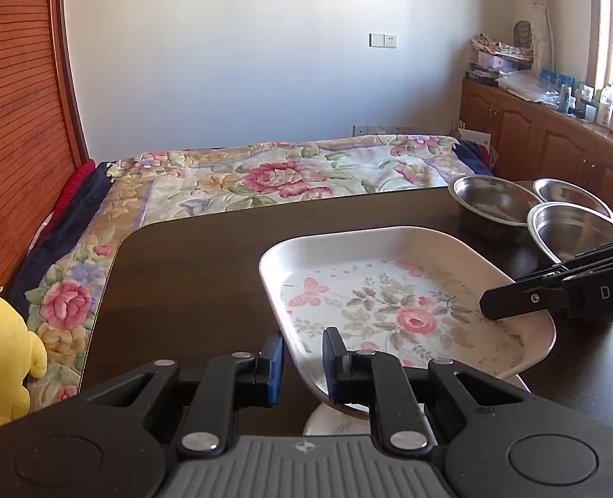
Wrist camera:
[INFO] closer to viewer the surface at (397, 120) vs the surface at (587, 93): surface at (587, 93)
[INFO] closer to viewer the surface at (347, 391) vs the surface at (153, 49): surface at (347, 391)
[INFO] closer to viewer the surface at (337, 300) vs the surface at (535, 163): surface at (337, 300)
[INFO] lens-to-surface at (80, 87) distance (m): 1.67
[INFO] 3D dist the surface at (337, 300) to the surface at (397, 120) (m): 2.21
